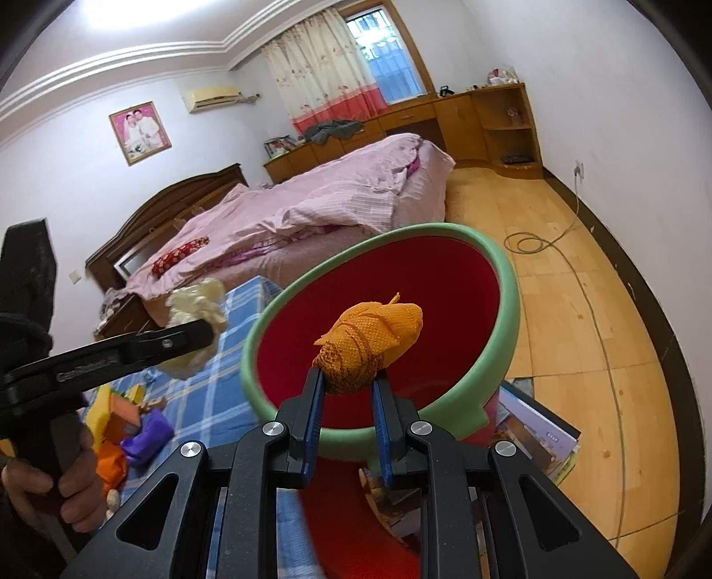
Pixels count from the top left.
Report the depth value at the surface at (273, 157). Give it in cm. about 326.2 cm
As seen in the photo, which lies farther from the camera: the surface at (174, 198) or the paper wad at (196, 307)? the surface at (174, 198)
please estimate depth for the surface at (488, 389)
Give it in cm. about 14.0 cm
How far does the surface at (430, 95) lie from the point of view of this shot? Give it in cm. about 238.2 cm
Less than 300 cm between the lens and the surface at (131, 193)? yes
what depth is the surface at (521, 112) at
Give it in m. about 1.492 m
